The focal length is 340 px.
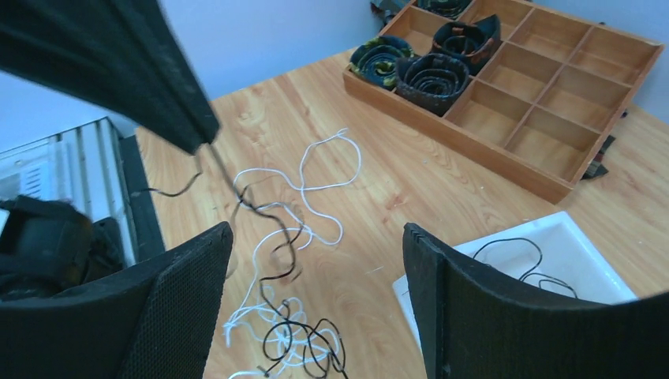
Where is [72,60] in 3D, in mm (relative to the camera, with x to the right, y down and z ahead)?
(-79, -39, 103)

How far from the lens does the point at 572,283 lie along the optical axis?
0.34 meters

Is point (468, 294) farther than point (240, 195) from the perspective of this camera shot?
No

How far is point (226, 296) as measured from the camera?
1.255ft

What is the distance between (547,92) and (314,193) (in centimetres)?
35.5

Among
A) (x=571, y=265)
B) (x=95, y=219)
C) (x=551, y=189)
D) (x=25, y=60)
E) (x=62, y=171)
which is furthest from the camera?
(x=62, y=171)

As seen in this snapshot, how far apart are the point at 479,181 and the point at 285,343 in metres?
0.32

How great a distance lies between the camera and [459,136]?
17.71 inches

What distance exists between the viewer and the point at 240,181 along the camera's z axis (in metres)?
0.47

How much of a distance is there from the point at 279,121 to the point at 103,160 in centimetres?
27.1

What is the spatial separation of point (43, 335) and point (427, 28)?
62.4 centimetres

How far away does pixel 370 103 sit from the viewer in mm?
540

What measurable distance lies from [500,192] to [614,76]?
0.25m

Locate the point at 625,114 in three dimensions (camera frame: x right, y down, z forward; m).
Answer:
(0.439, -0.109, 0.502)

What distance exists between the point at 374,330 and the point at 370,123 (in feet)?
0.98

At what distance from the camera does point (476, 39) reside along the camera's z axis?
19.72 inches

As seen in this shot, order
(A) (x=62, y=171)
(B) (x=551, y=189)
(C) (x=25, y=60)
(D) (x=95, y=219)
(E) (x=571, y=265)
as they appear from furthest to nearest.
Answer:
(A) (x=62, y=171) > (D) (x=95, y=219) > (B) (x=551, y=189) > (E) (x=571, y=265) > (C) (x=25, y=60)

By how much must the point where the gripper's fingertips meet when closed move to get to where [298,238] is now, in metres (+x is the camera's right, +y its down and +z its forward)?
(-0.034, 0.043, 0.270)

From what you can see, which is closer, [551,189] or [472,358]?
[472,358]

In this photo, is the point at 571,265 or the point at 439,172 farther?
the point at 439,172

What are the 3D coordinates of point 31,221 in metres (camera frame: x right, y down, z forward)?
(-0.249, 0.028, 0.279)

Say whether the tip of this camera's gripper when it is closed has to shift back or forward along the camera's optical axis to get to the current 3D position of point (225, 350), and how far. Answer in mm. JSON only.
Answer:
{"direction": "forward", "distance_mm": 201}

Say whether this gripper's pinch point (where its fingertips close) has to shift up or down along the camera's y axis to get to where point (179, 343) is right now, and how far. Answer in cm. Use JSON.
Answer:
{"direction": "down", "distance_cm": 2.5}

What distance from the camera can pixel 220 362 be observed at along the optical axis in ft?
1.13

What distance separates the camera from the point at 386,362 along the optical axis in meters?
0.34

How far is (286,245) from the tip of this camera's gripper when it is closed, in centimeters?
27.4

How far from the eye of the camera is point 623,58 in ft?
1.58
